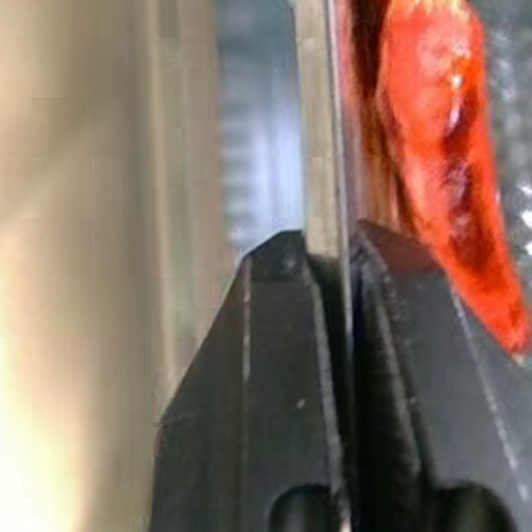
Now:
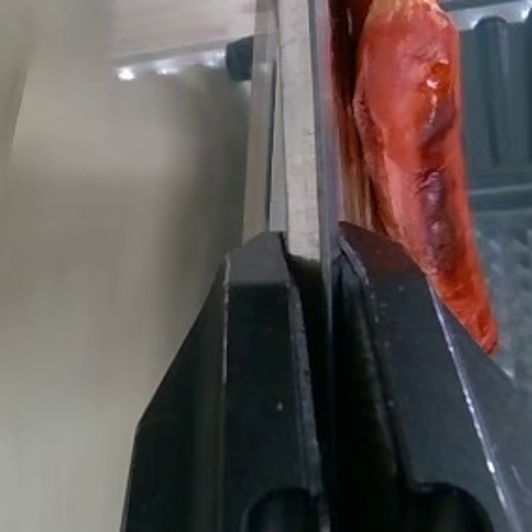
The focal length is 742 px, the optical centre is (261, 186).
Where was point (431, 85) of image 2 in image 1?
moved
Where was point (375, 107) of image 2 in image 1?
moved
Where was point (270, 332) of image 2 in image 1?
on the gripper
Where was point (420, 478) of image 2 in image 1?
on the gripper
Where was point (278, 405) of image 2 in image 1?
on the gripper
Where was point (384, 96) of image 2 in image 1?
moved
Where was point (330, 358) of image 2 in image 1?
on the gripper
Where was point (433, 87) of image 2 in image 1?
moved
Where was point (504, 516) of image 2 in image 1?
on the gripper
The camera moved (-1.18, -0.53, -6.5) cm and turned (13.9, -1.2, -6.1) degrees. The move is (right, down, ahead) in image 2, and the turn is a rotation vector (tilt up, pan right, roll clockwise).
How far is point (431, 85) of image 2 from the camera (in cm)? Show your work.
Match in image 1: it moved, so can't triangulate
Depth by eye ~ 11.4 cm
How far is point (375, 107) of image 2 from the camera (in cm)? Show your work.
Match in image 1: it moved, so can't triangulate
Depth by eye ~ 11.5 cm
